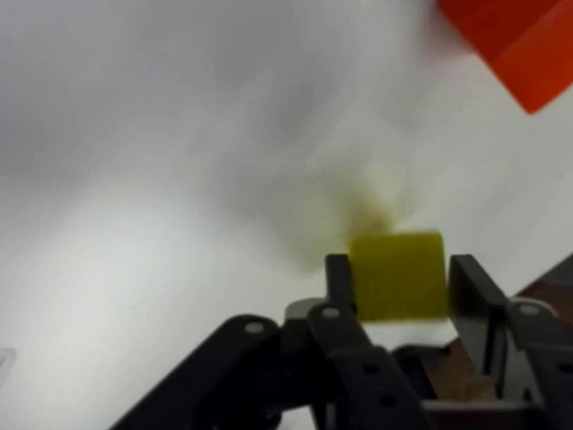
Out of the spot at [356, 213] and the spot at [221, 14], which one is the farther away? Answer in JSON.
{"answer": "spot at [356, 213]"}
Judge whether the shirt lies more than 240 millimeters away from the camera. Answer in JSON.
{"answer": null}
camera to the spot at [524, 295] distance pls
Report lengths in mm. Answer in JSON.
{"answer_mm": 334}
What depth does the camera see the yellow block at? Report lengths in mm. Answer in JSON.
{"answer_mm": 168}
